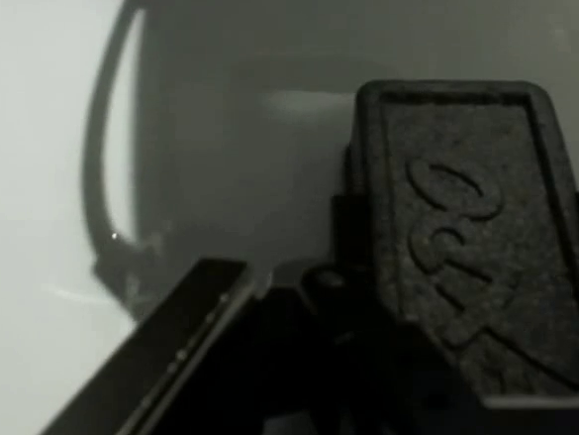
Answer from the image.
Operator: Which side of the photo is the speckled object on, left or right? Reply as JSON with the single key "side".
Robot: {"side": "right"}
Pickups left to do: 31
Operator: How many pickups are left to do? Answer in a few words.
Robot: 31 pickups
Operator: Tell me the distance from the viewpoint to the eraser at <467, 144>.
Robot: 16.9 cm.
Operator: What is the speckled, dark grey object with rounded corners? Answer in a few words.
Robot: a rectangular block, possibly an eraser
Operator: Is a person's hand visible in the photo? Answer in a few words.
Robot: no, none visible
